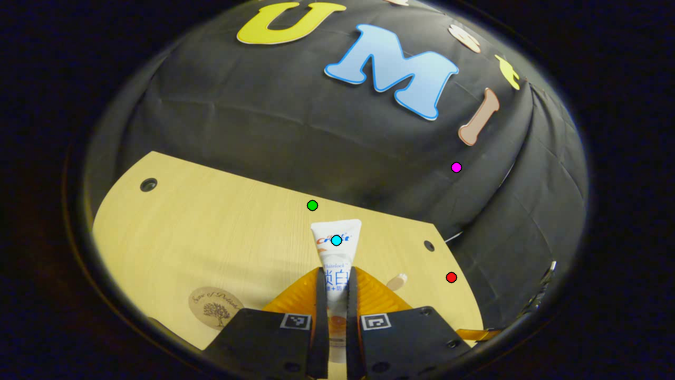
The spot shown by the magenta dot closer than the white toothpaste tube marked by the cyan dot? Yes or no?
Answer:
no
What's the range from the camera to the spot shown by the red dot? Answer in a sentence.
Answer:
Looking through the camera, the spot shown by the red dot is about 17.4 in away.
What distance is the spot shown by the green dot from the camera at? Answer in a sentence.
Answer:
The range from the camera to the spot shown by the green dot is 19.6 in.
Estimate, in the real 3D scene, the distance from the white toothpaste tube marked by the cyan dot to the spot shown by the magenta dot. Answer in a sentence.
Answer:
The direct distance between the white toothpaste tube marked by the cyan dot and the spot shown by the magenta dot works out to 29.8 in.
